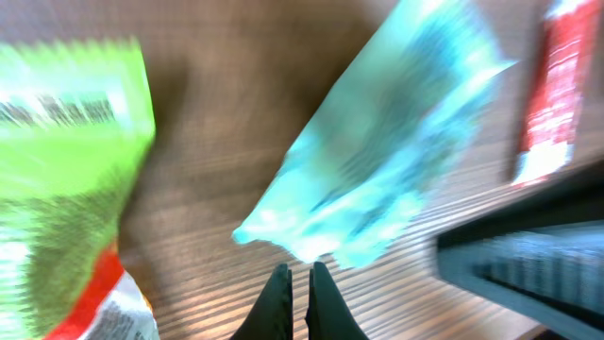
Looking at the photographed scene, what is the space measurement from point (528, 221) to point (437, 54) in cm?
6.9

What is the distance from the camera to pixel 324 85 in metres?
0.13

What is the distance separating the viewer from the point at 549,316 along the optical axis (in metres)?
0.10

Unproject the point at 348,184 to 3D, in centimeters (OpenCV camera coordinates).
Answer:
(1.8, 0.5, 12.4)

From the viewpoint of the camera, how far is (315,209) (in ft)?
0.41

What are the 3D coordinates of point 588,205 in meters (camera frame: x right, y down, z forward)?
(0.085, 0.010, 0.090)

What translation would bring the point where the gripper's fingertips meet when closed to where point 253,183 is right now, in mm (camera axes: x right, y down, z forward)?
(-21, -28, 38)

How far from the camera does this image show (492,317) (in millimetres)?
288

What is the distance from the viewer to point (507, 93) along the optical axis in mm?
186

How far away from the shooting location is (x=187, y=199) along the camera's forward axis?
0.12m

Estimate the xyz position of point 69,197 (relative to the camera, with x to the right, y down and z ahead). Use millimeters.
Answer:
(-61, 7, 79)

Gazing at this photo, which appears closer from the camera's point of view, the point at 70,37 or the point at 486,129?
the point at 70,37

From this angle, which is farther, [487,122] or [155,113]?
[487,122]

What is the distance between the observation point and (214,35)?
108 mm

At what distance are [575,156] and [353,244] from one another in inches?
9.01

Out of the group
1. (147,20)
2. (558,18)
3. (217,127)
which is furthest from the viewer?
(558,18)

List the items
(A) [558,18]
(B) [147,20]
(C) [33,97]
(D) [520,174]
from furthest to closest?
(D) [520,174] → (A) [558,18] → (B) [147,20] → (C) [33,97]

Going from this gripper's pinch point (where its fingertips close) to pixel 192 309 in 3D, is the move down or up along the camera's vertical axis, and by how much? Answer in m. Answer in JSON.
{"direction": "down", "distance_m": 0.031}

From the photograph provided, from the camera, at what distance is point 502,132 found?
19.7 cm

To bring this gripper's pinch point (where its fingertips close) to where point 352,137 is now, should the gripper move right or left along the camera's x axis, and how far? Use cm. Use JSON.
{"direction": "right", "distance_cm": 2.1}

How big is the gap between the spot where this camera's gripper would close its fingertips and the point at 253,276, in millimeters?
63

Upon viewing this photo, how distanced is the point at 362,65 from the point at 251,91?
4.6cm

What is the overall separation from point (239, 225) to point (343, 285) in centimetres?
8.1

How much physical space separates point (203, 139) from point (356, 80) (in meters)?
0.07

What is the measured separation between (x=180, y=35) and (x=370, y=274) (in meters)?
0.16

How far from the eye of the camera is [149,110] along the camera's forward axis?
0.09 metres

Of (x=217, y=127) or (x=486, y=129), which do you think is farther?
(x=486, y=129)
